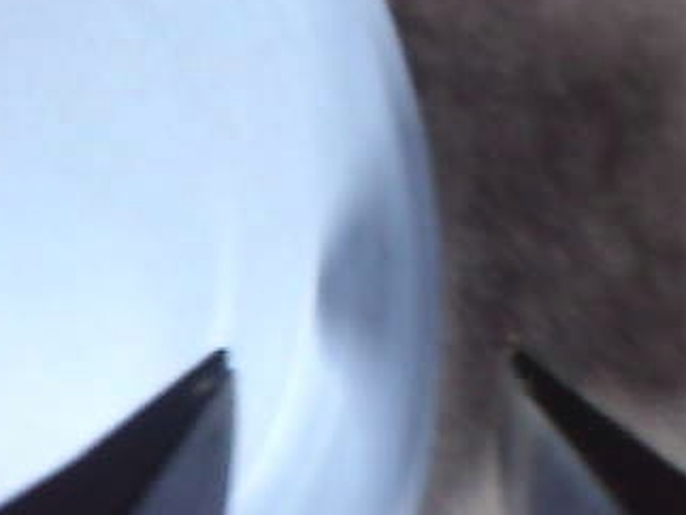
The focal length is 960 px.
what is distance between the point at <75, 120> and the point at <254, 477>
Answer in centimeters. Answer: ~6.1cm.
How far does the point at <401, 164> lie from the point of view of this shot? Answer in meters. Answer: ~0.136m.
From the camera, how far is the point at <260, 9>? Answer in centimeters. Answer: ~13.5cm.
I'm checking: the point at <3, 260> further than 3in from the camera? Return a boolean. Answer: True
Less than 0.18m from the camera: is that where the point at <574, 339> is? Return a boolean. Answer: True
